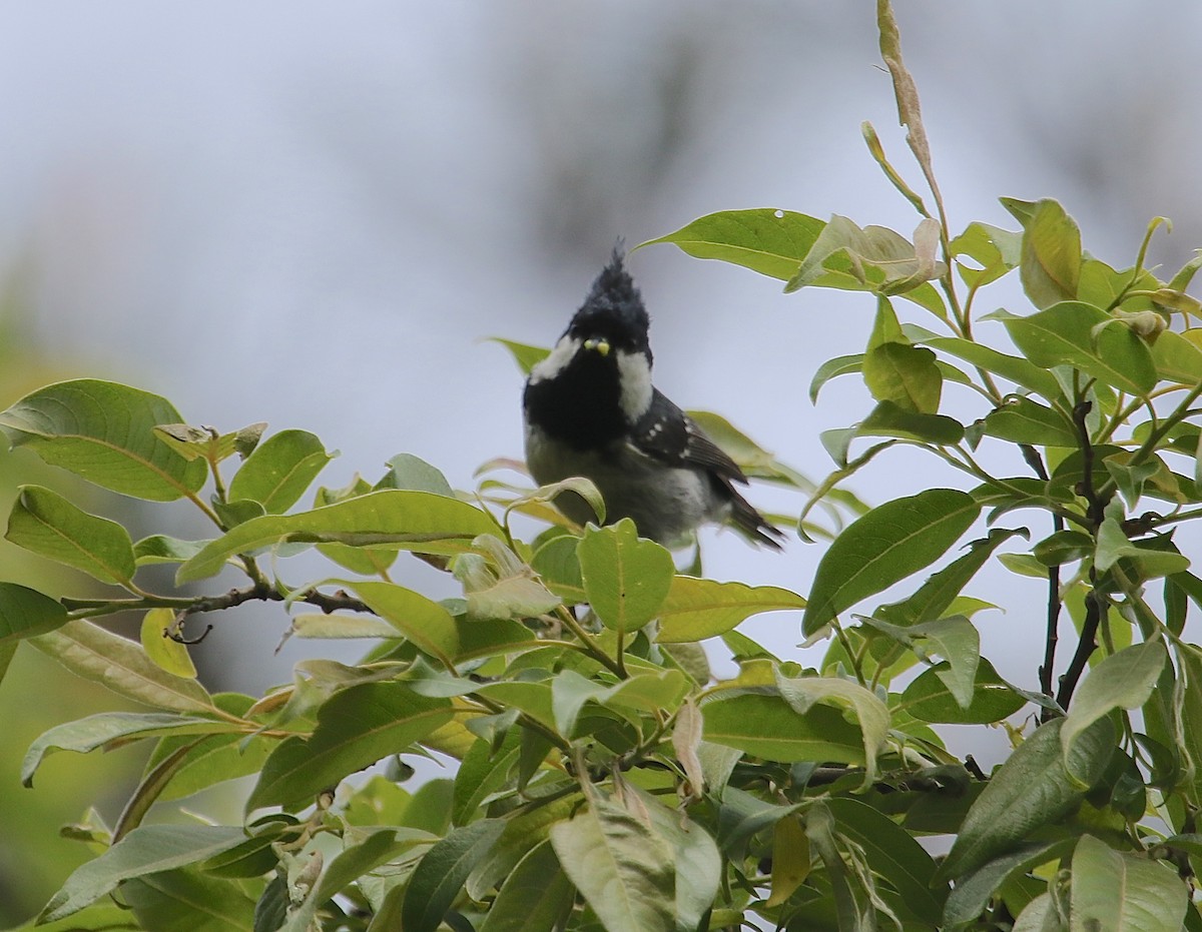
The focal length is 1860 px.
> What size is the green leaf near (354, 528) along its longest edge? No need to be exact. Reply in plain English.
My estimate is 8 cm.
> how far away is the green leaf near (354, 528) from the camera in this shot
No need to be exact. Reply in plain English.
Around 47 cm.
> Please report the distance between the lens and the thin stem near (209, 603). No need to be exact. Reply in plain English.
Around 51 cm.
